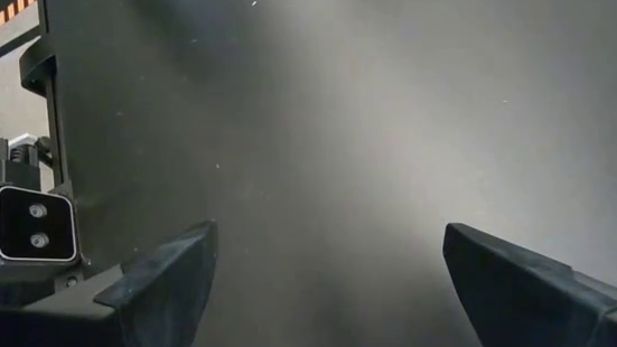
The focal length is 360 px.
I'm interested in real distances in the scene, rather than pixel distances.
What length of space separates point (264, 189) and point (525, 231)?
0.414 feet

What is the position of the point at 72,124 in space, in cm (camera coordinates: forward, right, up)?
(25.3, -17.1, 3.5)

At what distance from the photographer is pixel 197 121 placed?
224mm

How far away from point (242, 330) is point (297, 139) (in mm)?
104

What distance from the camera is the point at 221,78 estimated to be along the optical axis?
0.750 feet

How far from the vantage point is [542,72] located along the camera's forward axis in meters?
0.177

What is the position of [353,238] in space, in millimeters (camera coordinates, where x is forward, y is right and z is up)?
(179, 22, -32)

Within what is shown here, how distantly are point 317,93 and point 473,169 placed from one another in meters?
0.092

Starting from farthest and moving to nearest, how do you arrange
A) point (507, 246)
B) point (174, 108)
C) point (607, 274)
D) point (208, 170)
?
1. point (174, 108)
2. point (208, 170)
3. point (607, 274)
4. point (507, 246)

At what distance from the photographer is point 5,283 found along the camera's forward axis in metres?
0.206

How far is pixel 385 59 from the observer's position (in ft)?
0.662

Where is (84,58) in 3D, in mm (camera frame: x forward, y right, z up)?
(270, -173, 88)

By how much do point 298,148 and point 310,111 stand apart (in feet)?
0.075

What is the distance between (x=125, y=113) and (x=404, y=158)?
18.6cm

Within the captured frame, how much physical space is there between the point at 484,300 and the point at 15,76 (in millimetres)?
2112

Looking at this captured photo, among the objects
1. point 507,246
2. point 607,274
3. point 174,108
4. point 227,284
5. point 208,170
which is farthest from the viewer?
point 174,108

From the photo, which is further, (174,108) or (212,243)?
(174,108)

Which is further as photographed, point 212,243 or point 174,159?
point 174,159

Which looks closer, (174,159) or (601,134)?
(601,134)

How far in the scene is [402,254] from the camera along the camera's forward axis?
0.171m

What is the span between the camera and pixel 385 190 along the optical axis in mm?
181

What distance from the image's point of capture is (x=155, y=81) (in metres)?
0.244

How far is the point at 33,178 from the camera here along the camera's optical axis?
0.715ft
